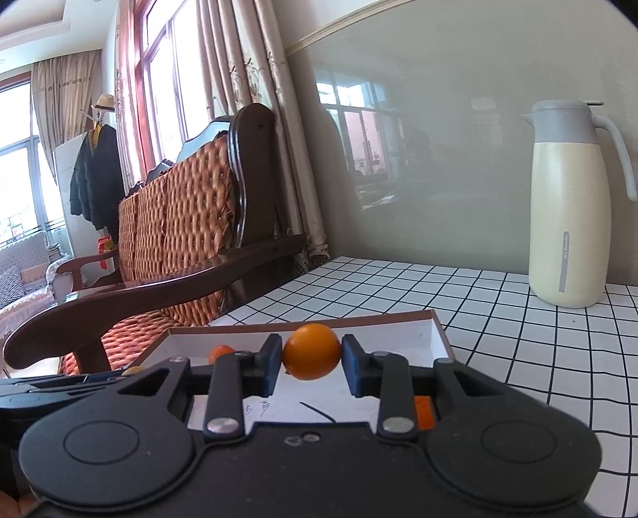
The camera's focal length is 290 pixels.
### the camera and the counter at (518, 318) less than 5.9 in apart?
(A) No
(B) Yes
(A) No

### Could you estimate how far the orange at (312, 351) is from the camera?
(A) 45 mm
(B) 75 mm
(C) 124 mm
(C) 124 mm

